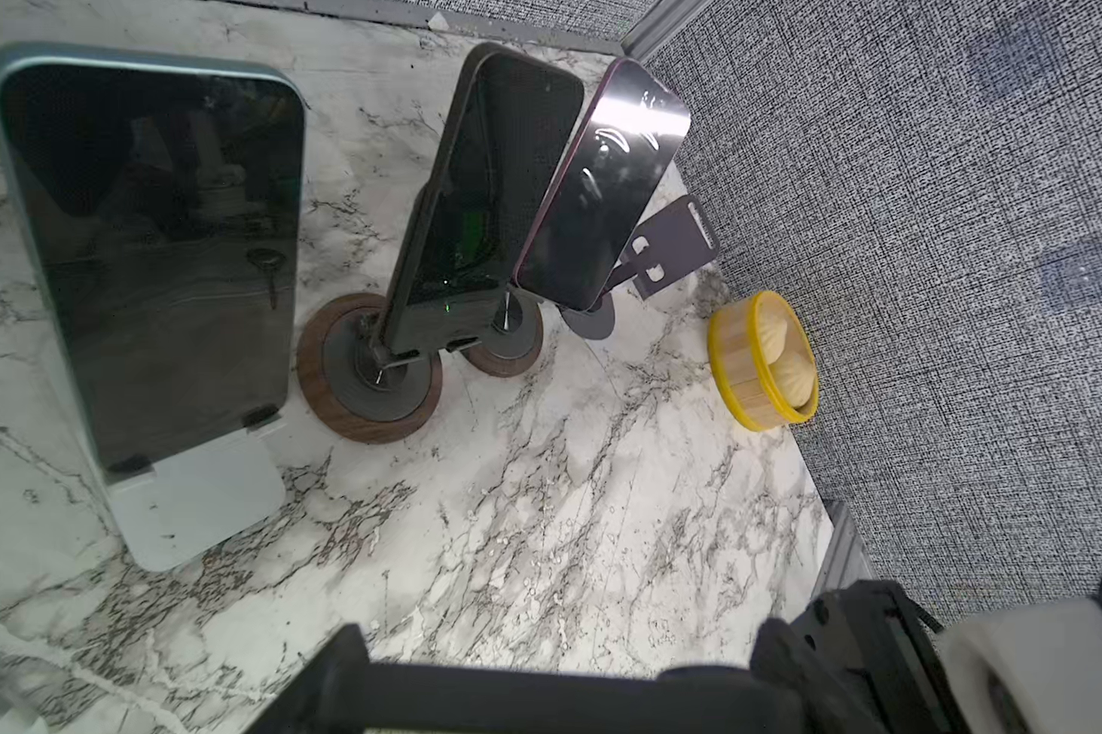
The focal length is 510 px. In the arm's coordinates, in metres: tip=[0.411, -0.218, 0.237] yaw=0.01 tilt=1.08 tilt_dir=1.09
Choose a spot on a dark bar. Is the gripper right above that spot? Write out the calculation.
Dark bar: pixel (554, 695)
Where the gripper would land: (550, 655)
Error right in the picture ~ -0.018 m
Error up in the picture ~ -0.002 m
Picture right, in the arm's axes = (cos(yaw), sin(yaw)) = (cos(0.01), sin(0.01)) = (1.000, 0.010)
Picture up, in the arm's axes = (-sin(yaw), cos(yaw)) = (-0.010, 1.000)
Move = error right * picture right + error up * picture up = -0.018 * (1.000, 0.010) + (-0.002) * (-0.010, 1.000) = (-0.018, -0.002) m
Goal = tip + move = (0.411, -0.218) + (-0.018, -0.002) = (0.393, -0.220) m
Distance to move = sqrt((-0.018)**2 + (-0.002)**2) = 0.018 m
Lined up (within 0.02 m)? 0.018 < 0.02, so yes
